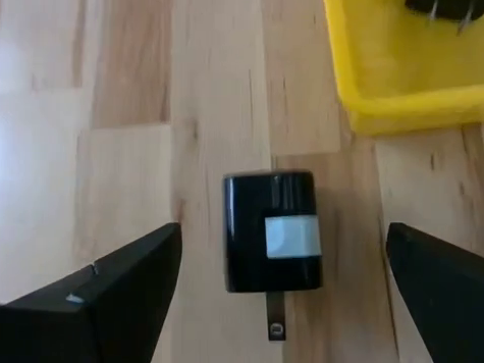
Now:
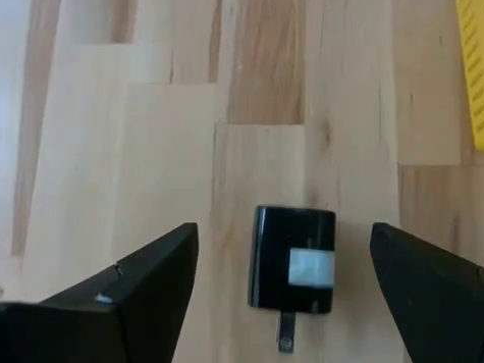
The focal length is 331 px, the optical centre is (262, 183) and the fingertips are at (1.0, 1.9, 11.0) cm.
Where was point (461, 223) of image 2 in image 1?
[342, 214]
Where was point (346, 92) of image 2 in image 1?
[215, 84]
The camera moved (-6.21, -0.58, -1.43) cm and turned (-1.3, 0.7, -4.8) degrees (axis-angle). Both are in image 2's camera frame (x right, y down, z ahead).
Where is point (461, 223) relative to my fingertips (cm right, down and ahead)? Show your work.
In image 1: (342, 214)
Lens distortion: small
With the camera's turn undone = (342, 214) rotated by (1.3, -0.7, 4.8) degrees = (335, 213)
Shift in x = 335 - 461 = -126 px
Pixels from centre = 335 - 262 = 73 px
Depth = (focal length · move right - pixels from centre · move ahead) / shift = (331 · (-6.21) - 73 · (-1.43)) / (-126) = (-2055.51 - (-104.39)) / (-126) = -1951.12 / (-126) = 15.5 cm
Right of the camera = (x - centre x) · depth / focal length = (461 - 262) · 15.5 / 331 = 9.3 cm
Down from the camera = (y - centre y) · depth / focal length = (223 - 183) · 15.5 / 331 = 1.9 cm
From the fingertips = (right, down, depth) - fingertips = (9.3, 1.9, 15.5) - (1.0, 1.9, 11.0) = (8.3, 0.0, 4.5) cm
Between the fingers? no
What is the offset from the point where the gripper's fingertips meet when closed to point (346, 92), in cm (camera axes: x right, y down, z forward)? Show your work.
In image 1: (215, 84)
Lens distortion: small
With the camera's turn undone = (215, 84) rotated by (1.3, -0.7, 4.8) degrees = (219, 72)
Shift in x = 219 - 346 = -127 px
Pixels from centre = 219 - 262 = -43 px
Depth = (focal length · move right - pixels from centre · move ahead) / shift = (331 · (-6.21) - (-43) · (-1.43)) / (-127) = (-2055.51 - 61.49) / (-127) = -2117 / (-127) = 16.7 cm
Right of the camera = (x - centre x) · depth / focal length = (346 - 262) · 16.7 / 331 = 4.2 cm
Down from the camera = (y - centre y) · depth / focal length = (92 - 183) · 16.7 / 331 = -4.6 cm
From the fingertips = (right, down, depth) - fingertips = (4.2, -4.6, 16.7) - (1.0, 1.9, 11.0) = (3.2, -6.5, 5.7) cm
Between the fingers? no
